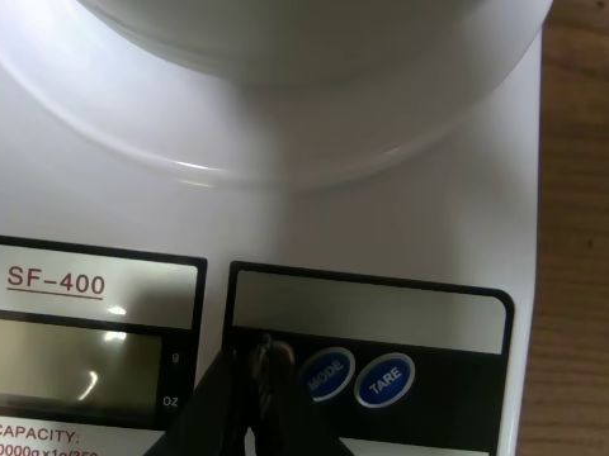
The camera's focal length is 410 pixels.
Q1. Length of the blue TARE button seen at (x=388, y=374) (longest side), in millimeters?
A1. About 16 mm.

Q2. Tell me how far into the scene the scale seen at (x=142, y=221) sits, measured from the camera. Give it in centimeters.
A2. Close to 9.5 cm.

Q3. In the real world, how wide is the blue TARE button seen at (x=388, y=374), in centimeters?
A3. Approximately 1.1 cm.

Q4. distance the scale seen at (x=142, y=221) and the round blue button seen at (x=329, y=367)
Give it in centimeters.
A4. Straight line: 5.5 cm.

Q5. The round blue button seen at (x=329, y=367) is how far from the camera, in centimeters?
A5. Roughly 9.6 cm from the viewpoint.

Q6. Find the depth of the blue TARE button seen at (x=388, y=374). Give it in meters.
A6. Depth: 0.097 m.

